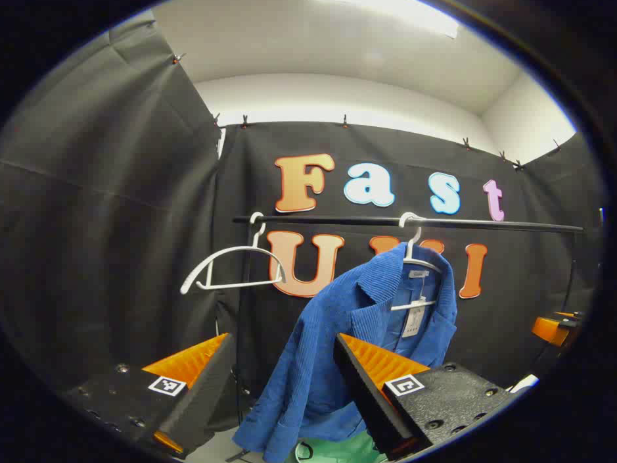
So how far away from us is pixel (300, 133) in this picture?
a. 98.1 centimeters
b. 22.3 centimeters
c. 10.6 centimeters
d. 46.8 centimeters

a

Camera-to-pixel (278, 176) range?
a. 93.7 centimeters
b. 311.6 centimeters
c. 170.9 centimeters

a

I wonder if pixel (305, 119) is further away from the camera than pixel (397, 157).
a. No
b. Yes

b

